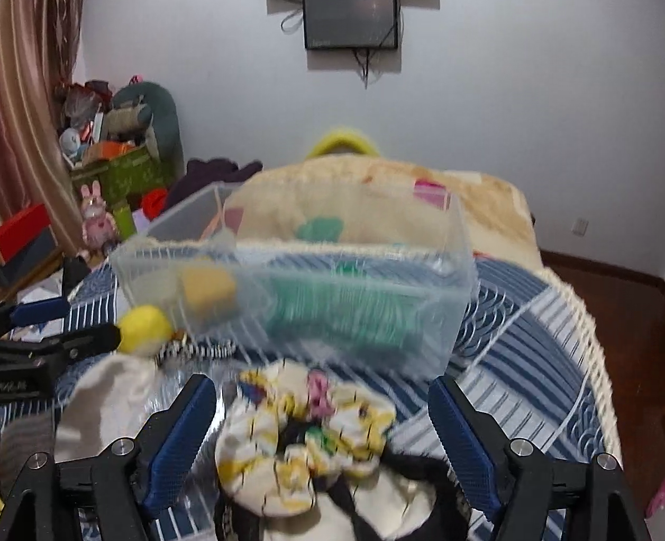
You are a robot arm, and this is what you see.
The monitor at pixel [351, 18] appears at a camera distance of 106.3 cm.
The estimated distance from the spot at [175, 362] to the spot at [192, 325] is 7.3 cm.
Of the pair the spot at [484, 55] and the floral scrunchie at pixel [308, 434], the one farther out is the spot at [484, 55].
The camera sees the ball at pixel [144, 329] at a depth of 20.2 cm.
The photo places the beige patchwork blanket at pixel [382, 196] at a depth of 30.2 cm.
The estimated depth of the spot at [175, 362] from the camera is 16.1 cm.
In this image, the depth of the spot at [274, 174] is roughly 78.7 cm.
